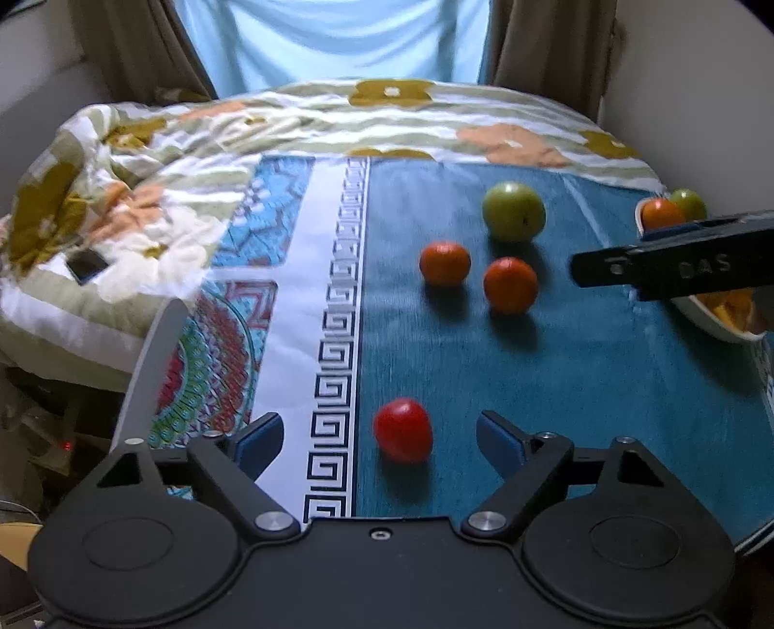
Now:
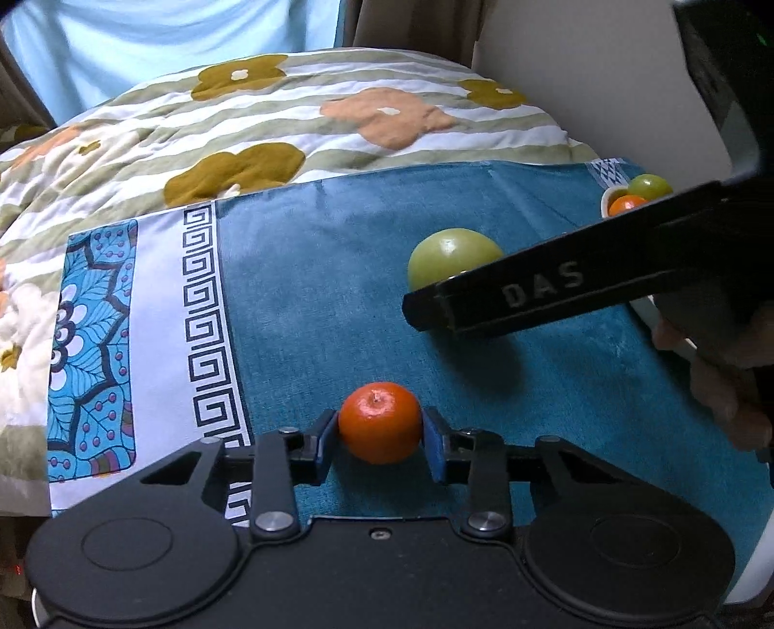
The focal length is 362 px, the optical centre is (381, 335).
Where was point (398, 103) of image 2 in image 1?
[522, 139]
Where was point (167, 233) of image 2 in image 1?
[334, 169]
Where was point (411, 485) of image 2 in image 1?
[454, 309]
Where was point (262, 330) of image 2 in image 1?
[387, 220]
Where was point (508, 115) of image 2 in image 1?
[616, 165]
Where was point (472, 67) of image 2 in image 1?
[597, 121]
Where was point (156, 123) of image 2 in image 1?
[316, 115]
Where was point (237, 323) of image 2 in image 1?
[372, 215]
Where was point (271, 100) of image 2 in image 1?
[417, 118]
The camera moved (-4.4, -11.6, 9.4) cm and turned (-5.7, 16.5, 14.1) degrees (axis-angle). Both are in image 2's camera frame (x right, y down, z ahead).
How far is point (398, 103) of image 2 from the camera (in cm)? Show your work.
Match in image 1: (522, 139)
Lens distortion: too large to triangulate
Depth ≈ 71.1 cm
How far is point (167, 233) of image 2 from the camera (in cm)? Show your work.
Match in image 1: (334, 169)
Lens distortion: too large to triangulate
Depth ≈ 21.6 cm
